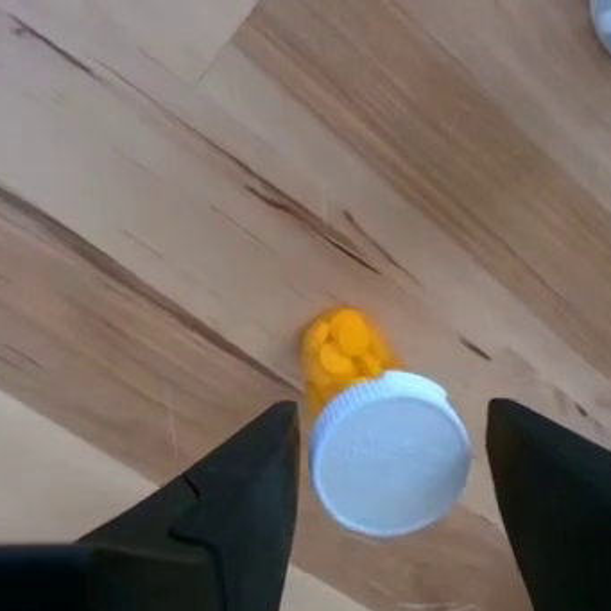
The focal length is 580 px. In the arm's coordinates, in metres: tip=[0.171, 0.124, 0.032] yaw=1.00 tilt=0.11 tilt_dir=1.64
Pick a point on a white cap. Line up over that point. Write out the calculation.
White cap: at (373, 430)
Spot straight below the gripper: (403, 422)
Offset right in the picture ≈ -0.007 m
Offset up in the picture ≈ 0.007 m
Picture right, in the arm's axes = (cos(yaw), sin(yaw)) = (cos(1.00), sin(1.00)) = (0.540, 0.841)
Picture up, in the arm's axes = (-sin(yaw), cos(yaw)) = (-0.841, 0.540)
Move = offset right * picture right + offset up * picture up = -0.007 * (0.540, 0.841) + 0.007 * (-0.841, 0.540) = (-0.010, -0.002) m
Target = tip + move = (0.171, 0.124) + (-0.010, -0.002) = (0.161, 0.122) m
Length of the move = sqrt((-0.010)^2 + (-0.002)^2) = 0.010 m
Lined up already (within 0.02 m)? 0.010 < 0.02, so yes
